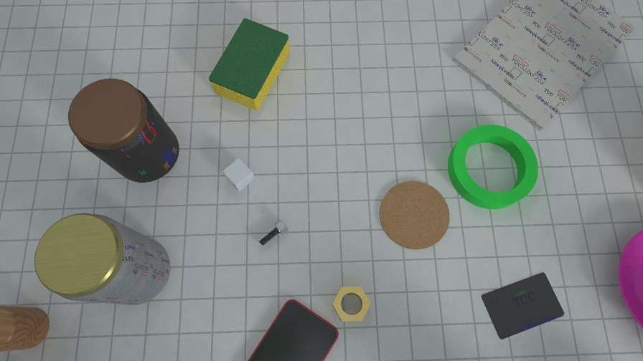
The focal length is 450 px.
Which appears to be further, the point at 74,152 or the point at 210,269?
the point at 74,152

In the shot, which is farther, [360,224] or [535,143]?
[535,143]

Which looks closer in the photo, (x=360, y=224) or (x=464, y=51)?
(x=360, y=224)

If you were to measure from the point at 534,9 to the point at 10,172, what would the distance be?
0.754 m

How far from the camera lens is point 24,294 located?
52.8cm

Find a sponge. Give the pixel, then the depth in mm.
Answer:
(250, 64), 580 mm

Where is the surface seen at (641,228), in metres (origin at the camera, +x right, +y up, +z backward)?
(0.404, -0.061, -0.563)

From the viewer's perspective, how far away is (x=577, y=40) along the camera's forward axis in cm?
63.4

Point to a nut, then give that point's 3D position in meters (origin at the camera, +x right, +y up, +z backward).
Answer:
[362, 298], at (0.047, -0.136, -0.512)

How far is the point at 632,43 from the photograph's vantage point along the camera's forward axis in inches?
25.40

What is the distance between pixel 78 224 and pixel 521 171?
1.667 feet

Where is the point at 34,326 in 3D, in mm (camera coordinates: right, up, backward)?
(-315, -161, -488)

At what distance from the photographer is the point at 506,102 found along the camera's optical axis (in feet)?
2.009

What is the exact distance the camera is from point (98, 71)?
619 millimetres

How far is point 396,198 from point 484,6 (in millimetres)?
332

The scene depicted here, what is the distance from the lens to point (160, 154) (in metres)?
0.526

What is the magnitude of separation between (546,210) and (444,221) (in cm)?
13.4

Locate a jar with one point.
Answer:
(123, 130)

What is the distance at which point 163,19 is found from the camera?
0.645 metres

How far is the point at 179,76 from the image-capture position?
2.027ft
